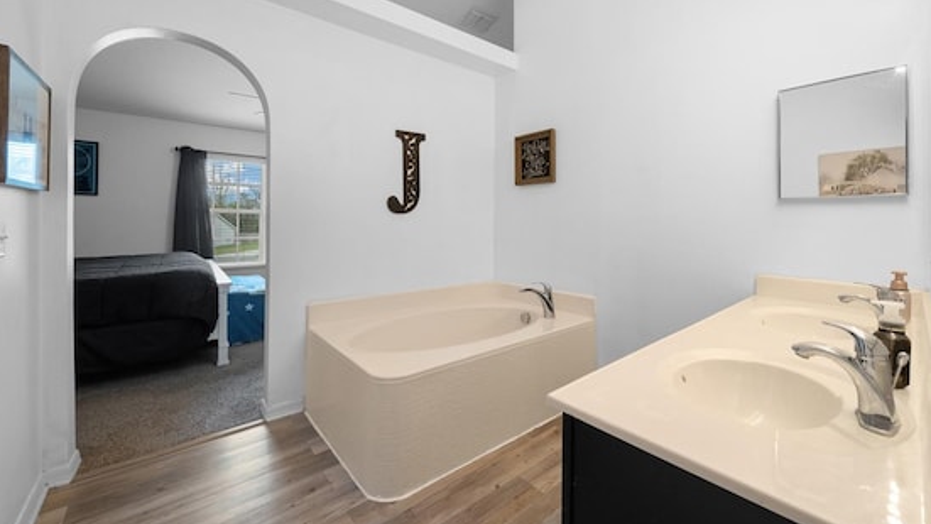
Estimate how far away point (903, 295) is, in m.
1.35
